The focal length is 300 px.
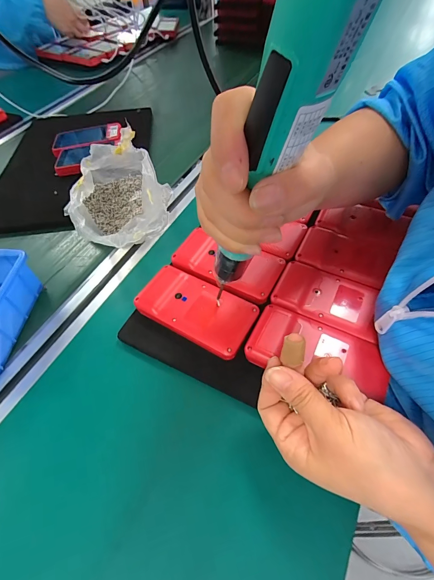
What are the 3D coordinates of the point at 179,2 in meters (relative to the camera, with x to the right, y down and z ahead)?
(-0.171, -1.299, 1.358)

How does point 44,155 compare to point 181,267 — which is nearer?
point 181,267

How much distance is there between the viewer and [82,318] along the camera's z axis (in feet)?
1.12

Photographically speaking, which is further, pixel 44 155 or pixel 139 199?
pixel 44 155

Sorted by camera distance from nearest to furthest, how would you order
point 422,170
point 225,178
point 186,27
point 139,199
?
point 225,178 < point 422,170 < point 139,199 < point 186,27

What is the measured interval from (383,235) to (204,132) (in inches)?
17.35

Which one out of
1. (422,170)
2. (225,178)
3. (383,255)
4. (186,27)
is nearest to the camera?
(225,178)

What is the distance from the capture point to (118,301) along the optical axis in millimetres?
348

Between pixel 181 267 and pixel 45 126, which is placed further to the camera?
pixel 45 126

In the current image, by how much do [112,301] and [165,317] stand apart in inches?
3.39

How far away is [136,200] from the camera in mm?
409

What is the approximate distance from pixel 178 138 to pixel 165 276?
387mm

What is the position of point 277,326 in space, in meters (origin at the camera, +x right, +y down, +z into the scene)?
(0.057, 0.034, 0.283)

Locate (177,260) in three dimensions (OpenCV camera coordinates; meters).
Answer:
(-0.045, -0.033, 0.342)

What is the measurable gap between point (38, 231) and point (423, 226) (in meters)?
0.47

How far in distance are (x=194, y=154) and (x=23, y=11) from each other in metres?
0.73

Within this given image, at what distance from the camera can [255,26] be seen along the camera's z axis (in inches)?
35.43

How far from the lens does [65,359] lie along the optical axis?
310 mm

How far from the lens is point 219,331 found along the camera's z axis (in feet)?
0.95

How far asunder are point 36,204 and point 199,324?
1.625ft

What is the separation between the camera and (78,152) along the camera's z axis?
1.699 ft

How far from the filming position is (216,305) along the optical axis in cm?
30.2

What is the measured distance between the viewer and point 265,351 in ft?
0.88
